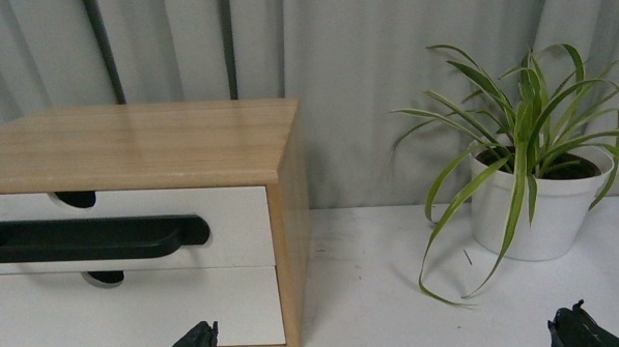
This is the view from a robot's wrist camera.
Along where the gripper points, the separation between its tips and the handle is 21 cm.
The side-to-side move that centers the gripper on the handle is 18 cm to the left.
